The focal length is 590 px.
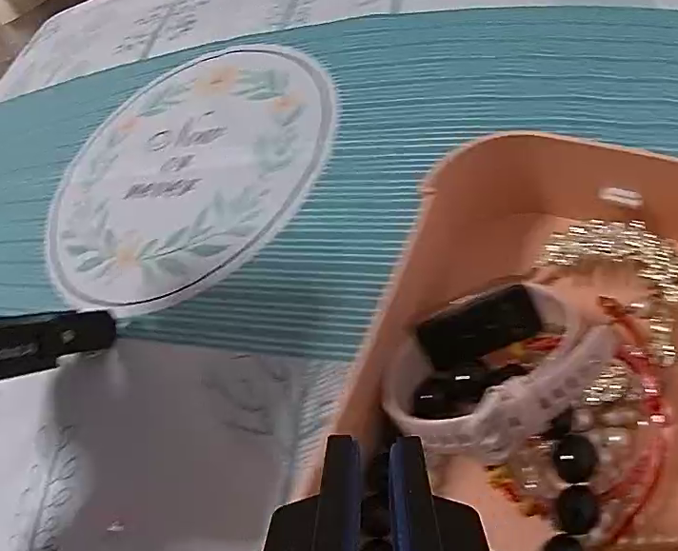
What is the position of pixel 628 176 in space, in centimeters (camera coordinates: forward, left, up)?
(18.9, -10.3, 3.7)

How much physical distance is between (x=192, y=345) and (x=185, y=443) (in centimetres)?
4.7

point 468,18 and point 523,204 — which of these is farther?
point 468,18

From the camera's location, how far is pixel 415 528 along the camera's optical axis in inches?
3.35

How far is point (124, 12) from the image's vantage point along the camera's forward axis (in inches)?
19.56

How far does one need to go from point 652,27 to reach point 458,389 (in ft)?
0.801

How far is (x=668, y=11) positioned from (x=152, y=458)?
36.1cm

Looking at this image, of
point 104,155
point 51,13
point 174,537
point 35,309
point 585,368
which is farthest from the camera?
point 51,13

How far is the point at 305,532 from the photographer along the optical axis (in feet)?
0.289

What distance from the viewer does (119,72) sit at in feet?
1.409

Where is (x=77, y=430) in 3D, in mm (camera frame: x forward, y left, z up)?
(259, 129, -74)

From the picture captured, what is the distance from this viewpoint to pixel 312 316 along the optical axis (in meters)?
0.247

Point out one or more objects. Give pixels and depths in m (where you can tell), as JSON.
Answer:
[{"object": "peach box", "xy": [401, 270], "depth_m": 0.187}, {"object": "gold chain", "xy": [631, 252]}, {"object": "white watch", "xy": [496, 384]}]

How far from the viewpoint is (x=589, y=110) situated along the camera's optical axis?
25.5cm

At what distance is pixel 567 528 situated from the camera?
14.9 cm

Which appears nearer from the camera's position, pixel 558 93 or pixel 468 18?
pixel 558 93

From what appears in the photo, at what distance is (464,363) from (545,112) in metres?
0.143

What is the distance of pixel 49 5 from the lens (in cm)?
111.8
